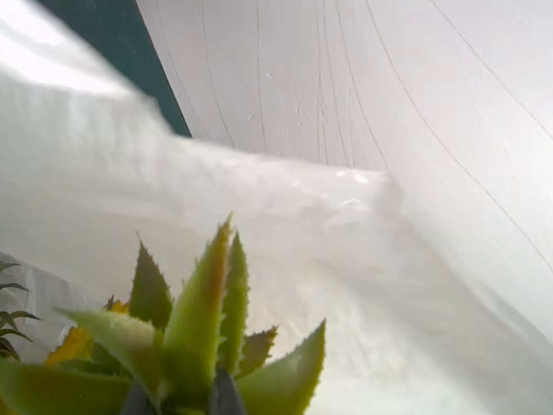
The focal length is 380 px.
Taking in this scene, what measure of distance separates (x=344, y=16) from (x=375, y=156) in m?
0.210

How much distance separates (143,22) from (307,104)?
30.6 cm

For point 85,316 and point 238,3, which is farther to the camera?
point 238,3

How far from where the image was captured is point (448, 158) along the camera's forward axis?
25.45 inches

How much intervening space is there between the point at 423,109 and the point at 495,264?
0.823 ft

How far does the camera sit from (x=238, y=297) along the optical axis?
106 mm

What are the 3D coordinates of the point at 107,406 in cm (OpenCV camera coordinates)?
(-3.9, 4.3, 8.4)

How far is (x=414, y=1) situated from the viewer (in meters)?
0.577

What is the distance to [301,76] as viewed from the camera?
63.9 cm

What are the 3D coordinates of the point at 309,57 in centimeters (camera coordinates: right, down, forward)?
(4.6, -22.6, 62.7)

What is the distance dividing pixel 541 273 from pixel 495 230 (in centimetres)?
8.4

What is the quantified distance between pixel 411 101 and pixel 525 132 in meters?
0.144

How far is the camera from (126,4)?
22.07 inches

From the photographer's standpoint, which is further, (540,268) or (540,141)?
(540,268)

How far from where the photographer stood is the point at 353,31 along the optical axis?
60.3 cm

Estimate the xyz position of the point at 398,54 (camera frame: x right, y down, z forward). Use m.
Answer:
(0.168, -0.212, 0.605)

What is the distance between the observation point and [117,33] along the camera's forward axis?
52.0 centimetres

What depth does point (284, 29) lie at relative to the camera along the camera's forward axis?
617 millimetres

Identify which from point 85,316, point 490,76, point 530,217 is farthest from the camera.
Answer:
point 530,217

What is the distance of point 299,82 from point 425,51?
177 mm

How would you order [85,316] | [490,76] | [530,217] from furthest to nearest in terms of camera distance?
[530,217] > [490,76] > [85,316]

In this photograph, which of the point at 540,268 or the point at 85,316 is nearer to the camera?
the point at 85,316

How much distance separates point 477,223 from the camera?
26.56 inches
